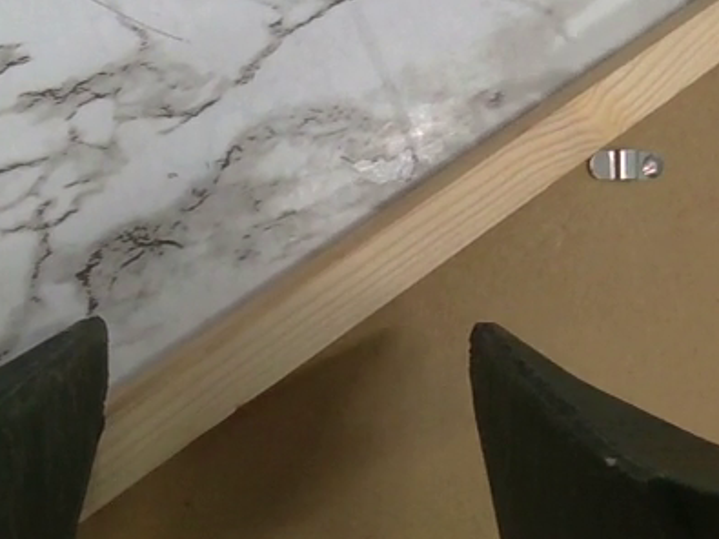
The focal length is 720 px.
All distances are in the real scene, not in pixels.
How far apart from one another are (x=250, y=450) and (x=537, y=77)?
12.2 centimetres

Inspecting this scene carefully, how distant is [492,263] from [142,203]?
88 mm

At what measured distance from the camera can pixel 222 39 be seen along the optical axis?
164 millimetres

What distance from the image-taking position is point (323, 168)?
174mm

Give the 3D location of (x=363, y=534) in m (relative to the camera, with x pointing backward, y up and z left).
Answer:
(-0.175, -0.064, -0.001)

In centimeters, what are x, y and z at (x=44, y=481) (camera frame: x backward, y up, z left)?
(-11.1, -3.4, 5.0)

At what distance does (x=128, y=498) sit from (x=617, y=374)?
0.13 metres

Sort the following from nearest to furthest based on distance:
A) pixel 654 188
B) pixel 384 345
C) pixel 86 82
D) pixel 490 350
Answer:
pixel 490 350 < pixel 86 82 < pixel 384 345 < pixel 654 188

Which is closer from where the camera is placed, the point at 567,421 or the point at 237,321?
the point at 567,421

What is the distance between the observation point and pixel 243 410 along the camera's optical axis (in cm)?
16.4

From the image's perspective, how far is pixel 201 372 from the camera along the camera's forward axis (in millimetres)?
150

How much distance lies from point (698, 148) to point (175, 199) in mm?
148

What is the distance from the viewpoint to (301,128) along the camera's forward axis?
0.17m

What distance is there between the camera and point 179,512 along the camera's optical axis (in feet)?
0.53

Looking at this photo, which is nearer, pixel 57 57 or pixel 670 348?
pixel 57 57

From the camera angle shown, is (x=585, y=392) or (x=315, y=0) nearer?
(x=585, y=392)

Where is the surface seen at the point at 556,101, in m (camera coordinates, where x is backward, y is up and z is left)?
(-0.188, 0.044, -0.051)

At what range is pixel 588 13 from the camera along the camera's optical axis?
19.7 centimetres

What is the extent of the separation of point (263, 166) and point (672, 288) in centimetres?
12.1

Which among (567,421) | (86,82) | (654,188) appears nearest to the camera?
(567,421)

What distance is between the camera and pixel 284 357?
15.6 centimetres

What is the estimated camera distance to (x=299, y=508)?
170 millimetres

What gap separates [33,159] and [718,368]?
0.19 meters
